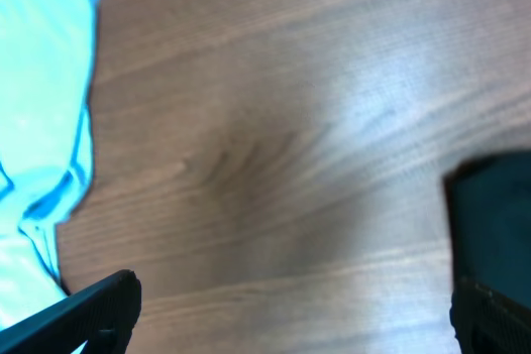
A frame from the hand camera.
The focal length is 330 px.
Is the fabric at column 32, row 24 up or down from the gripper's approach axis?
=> Up
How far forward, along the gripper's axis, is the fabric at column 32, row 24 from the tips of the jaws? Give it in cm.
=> 23.3 cm
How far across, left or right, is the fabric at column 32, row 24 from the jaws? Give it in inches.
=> Left: 8.9 in
